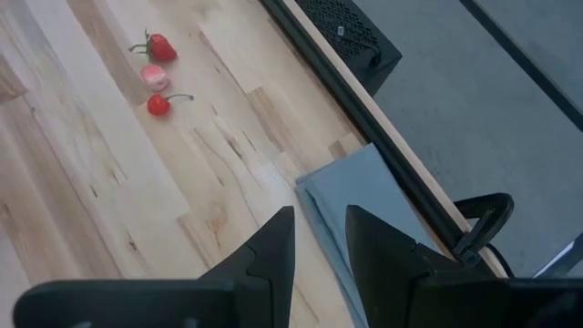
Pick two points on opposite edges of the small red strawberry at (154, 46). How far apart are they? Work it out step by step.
Real size ≈ 3.3 cm
Opposite edges: (149, 59), (160, 35)
Size in pixels = √((160 − 149)² + (59 − 35)²) = 26 px
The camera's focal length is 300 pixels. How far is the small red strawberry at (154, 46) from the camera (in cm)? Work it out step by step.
Distance from the camera = focal length × real size ÷ size in pixels = 300 × 3.3 ÷ 26 = 38.1 cm
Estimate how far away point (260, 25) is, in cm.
41.6
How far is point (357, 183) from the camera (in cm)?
34.8
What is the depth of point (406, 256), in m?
0.067
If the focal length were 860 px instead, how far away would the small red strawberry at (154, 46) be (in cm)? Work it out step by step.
Distance from the camera = focal length × real size ÷ size in pixels = 860 × 3.3 ÷ 26 = 109.2 cm
